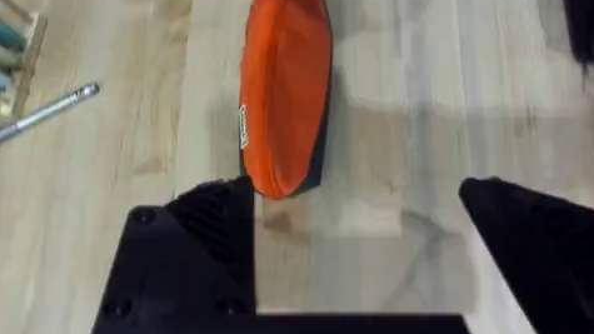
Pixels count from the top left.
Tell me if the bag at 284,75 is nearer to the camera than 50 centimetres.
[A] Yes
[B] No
[A] Yes
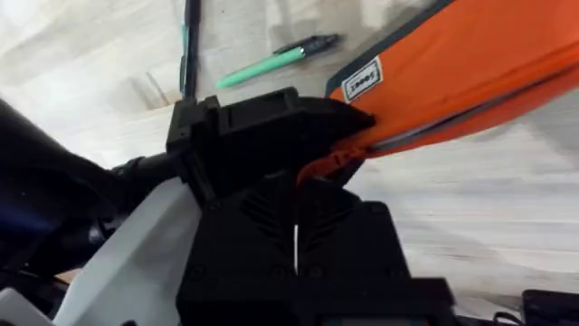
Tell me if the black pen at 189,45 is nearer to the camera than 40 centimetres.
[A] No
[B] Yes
[B] Yes
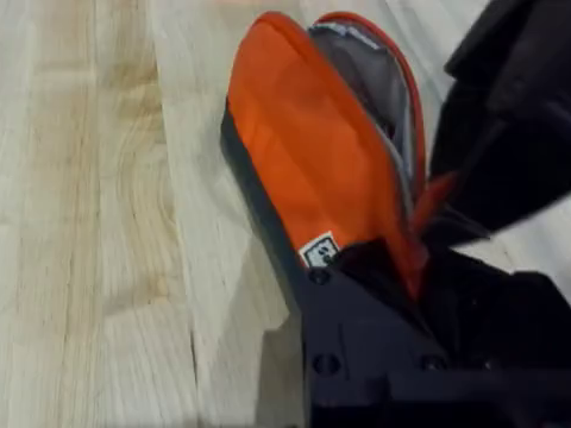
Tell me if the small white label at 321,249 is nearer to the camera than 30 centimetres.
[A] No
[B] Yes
[B] Yes
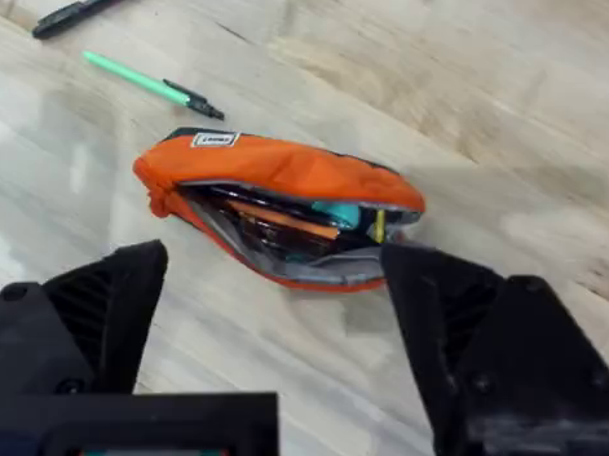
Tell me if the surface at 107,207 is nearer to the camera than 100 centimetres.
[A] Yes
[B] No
[A] Yes
